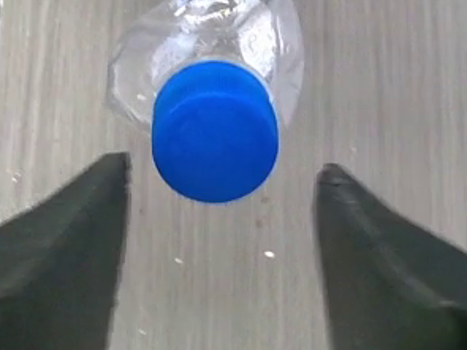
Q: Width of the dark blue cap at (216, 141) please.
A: Roughly 28 mm
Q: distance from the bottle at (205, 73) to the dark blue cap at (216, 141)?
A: Roughly 16 mm
